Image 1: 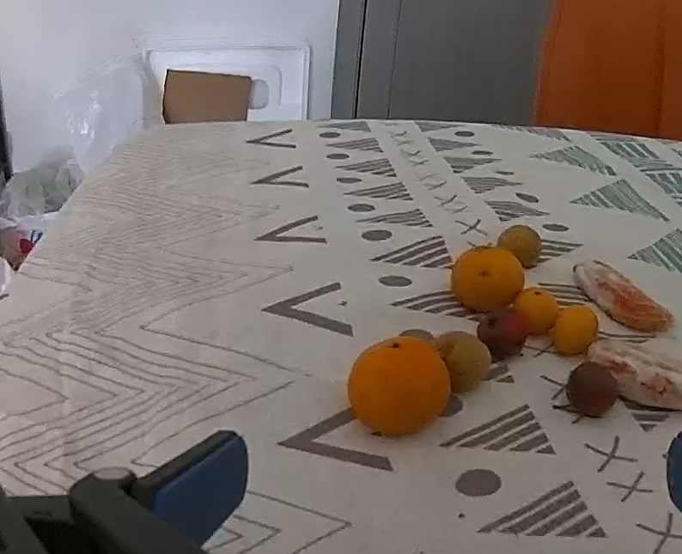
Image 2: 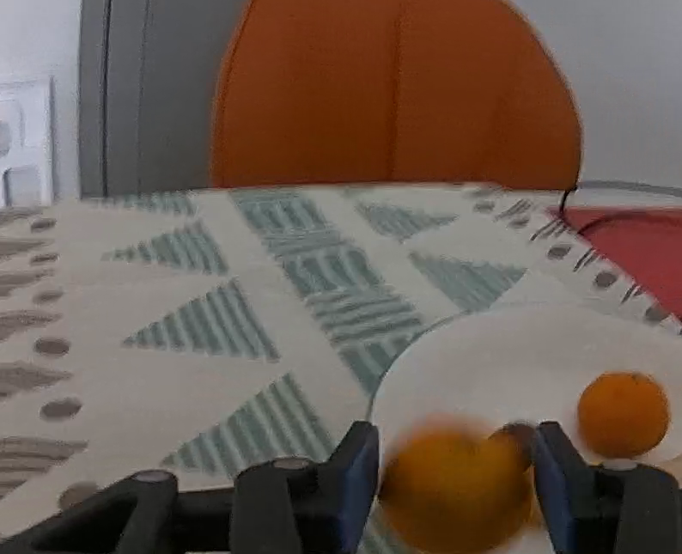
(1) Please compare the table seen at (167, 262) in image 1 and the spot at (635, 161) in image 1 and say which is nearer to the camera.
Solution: The table seen at (167, 262) in image 1.
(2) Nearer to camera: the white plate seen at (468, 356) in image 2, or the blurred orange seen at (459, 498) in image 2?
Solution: The blurred orange.
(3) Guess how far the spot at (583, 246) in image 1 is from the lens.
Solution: 399 mm.
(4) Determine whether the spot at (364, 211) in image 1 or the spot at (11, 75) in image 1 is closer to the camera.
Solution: The spot at (364, 211) in image 1.
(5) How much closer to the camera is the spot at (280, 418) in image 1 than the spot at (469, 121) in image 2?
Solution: 517 mm.
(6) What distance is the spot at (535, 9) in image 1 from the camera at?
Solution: 1666 mm.
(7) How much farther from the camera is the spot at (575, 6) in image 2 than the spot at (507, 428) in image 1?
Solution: 819 mm.
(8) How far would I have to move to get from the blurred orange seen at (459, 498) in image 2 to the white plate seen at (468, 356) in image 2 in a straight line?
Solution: 157 mm.
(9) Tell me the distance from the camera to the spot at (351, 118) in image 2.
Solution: 731 mm.
